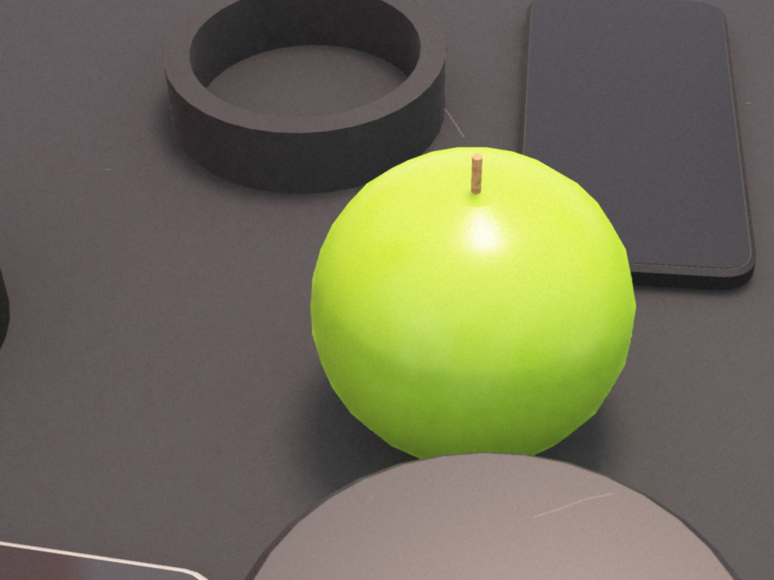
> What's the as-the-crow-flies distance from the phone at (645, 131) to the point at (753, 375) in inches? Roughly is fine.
4
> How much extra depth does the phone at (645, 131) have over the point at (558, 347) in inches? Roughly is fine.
5
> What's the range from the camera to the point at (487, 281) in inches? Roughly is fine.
13
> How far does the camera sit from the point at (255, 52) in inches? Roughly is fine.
20
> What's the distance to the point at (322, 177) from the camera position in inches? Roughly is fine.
18
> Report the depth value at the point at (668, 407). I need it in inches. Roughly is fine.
15
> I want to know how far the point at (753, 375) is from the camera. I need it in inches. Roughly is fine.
16
